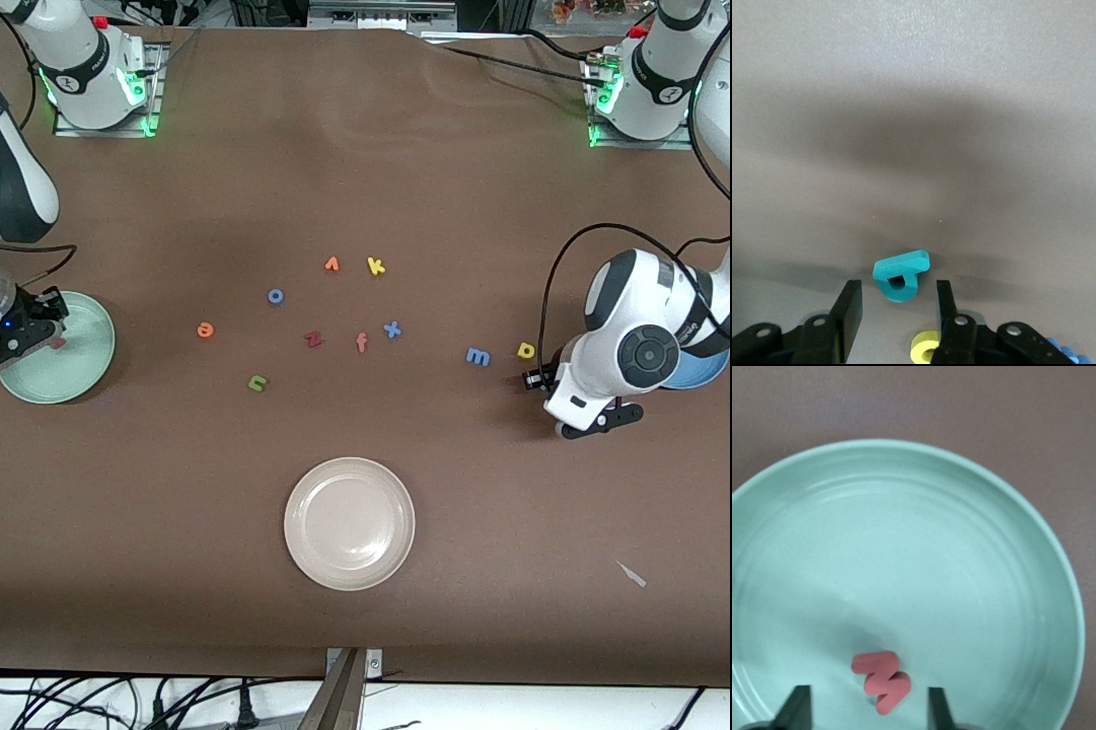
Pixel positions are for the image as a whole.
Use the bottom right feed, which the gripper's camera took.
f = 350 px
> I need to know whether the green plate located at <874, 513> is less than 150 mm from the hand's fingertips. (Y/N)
Y
